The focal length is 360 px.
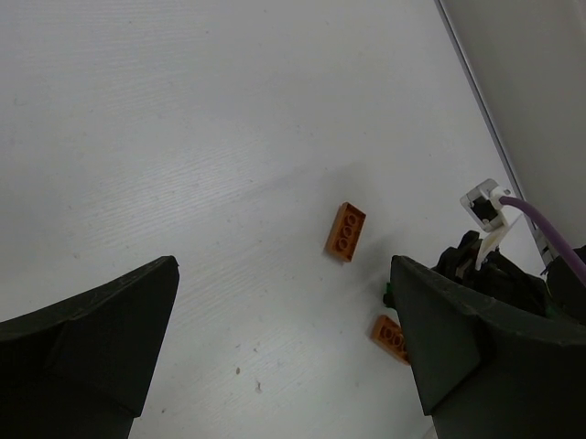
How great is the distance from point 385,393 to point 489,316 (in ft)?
1.252

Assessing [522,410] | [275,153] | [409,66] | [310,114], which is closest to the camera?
[522,410]

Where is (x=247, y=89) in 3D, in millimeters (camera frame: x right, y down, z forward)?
(-53, -148, 391)

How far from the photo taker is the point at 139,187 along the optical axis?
0.318 meters

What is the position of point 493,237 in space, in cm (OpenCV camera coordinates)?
(18.0, 1.2, 32.5)

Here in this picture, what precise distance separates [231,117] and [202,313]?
0.657ft

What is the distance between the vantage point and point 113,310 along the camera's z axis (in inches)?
3.94

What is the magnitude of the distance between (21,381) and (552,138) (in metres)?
0.775

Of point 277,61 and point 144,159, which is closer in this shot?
point 144,159

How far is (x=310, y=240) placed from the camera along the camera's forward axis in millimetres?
399

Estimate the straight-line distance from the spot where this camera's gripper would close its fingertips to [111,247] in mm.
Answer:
211

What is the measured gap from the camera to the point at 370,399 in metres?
0.403

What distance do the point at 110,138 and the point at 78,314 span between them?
269 mm

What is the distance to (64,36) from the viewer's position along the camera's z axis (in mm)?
308

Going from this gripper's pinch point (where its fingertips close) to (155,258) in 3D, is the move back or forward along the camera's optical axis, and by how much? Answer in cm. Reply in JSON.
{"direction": "forward", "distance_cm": 16.5}

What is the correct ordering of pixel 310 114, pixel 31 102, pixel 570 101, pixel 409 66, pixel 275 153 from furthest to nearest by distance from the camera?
pixel 570 101, pixel 409 66, pixel 310 114, pixel 275 153, pixel 31 102

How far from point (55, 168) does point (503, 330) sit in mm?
329

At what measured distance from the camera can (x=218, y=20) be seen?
0.387 metres

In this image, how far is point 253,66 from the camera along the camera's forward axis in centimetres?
40.0

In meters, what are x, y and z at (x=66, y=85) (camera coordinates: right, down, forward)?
(-0.196, -0.119, 0.303)

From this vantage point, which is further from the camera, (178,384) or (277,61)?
(277,61)

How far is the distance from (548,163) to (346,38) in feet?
1.465

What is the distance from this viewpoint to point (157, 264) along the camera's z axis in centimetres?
13.4

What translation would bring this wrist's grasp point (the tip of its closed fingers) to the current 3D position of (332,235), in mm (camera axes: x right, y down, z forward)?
(48, -4, 257)

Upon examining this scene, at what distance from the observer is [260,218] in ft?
1.224

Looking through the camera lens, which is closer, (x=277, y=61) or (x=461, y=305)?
(x=461, y=305)

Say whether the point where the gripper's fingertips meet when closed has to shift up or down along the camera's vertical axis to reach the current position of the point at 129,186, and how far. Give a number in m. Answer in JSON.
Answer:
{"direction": "up", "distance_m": 0.050}
